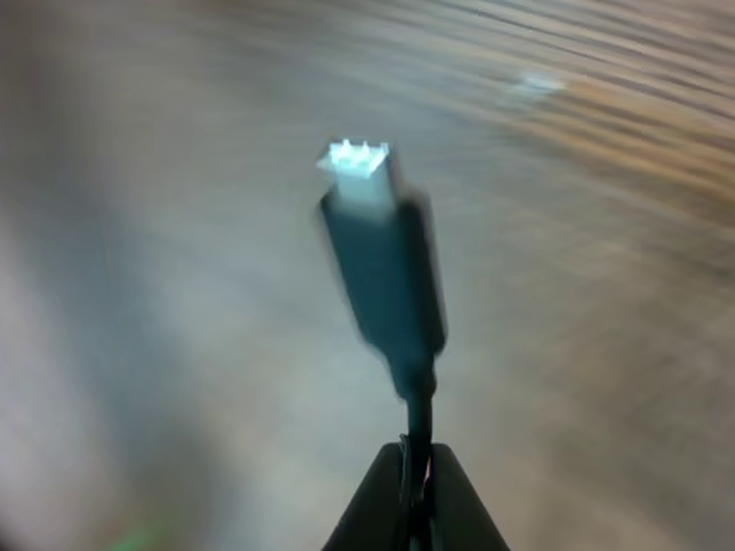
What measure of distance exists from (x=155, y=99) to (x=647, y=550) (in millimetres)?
195

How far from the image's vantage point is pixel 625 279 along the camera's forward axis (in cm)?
12.0

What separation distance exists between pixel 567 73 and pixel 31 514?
0.365 metres

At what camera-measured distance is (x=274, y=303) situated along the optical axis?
0.595ft

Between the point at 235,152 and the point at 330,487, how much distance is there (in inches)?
4.55

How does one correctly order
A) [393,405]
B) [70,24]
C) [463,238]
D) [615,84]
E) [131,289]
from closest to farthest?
[615,84] < [463,238] < [393,405] < [70,24] < [131,289]

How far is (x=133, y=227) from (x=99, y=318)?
0.053m

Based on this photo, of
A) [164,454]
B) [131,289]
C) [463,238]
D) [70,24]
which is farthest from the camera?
[164,454]

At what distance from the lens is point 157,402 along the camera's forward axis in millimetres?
233

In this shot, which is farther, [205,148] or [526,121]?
[205,148]

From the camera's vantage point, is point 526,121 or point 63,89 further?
point 63,89

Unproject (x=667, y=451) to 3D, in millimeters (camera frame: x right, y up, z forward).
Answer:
(72, -42, 126)

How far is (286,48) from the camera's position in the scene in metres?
0.151

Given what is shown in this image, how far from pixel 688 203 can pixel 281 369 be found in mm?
132

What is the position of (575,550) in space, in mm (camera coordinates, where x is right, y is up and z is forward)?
(57, -76, 147)

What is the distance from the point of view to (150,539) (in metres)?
0.270

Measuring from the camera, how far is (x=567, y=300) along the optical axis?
5.07 inches

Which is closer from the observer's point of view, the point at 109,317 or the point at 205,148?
the point at 205,148

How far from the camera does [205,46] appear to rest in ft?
0.545

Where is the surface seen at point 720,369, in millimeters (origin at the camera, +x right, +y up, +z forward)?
(78, -21, 115)

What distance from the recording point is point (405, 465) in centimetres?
8.4

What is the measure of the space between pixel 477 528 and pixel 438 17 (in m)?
0.109

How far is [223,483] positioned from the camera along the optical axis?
225 mm
